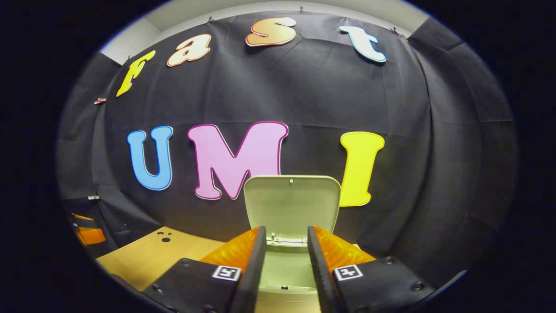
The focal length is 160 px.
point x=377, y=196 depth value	47.1 cm
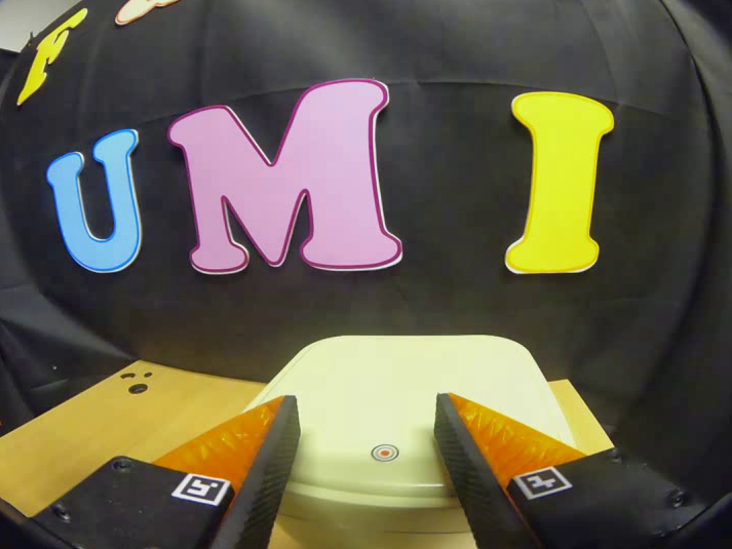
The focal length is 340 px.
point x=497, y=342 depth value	27.3 cm
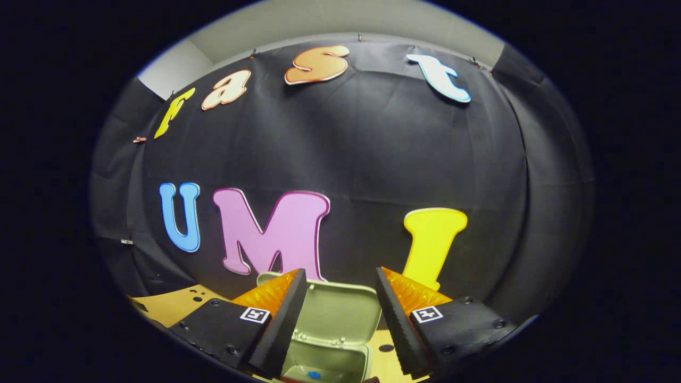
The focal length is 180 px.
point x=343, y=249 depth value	35.6 cm
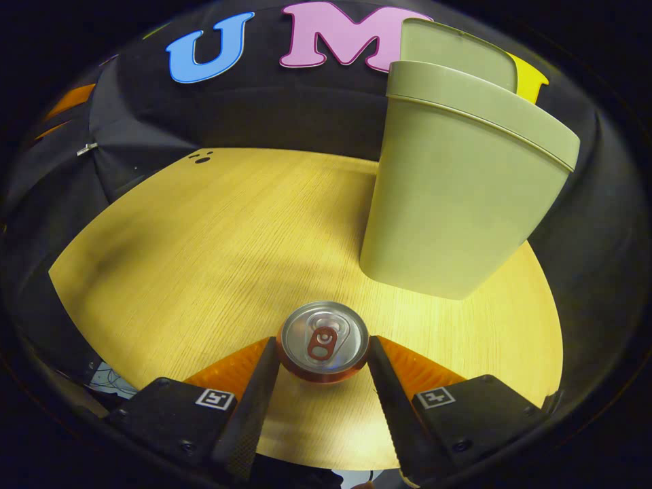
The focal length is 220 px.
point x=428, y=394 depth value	6.0 cm
